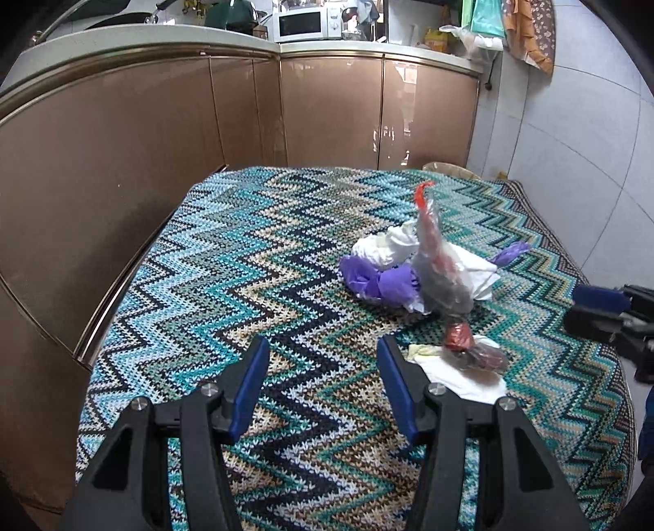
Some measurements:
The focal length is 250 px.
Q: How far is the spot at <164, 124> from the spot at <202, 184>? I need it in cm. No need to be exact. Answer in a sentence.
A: A straight line from the spot at <164, 124> to the spot at <202, 184> would be 15 cm long.
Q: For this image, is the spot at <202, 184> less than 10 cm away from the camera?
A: no
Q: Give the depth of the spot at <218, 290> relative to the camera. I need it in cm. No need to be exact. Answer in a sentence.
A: Along the camera's viewing axis, the spot at <218, 290> is 22 cm out.
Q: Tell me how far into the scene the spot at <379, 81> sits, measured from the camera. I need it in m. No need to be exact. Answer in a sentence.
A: The spot at <379, 81> sits 0.82 m from the camera.
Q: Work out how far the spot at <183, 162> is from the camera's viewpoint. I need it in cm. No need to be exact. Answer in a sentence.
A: The spot at <183, 162> has a depth from the camera of 41 cm.
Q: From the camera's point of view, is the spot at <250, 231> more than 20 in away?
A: no
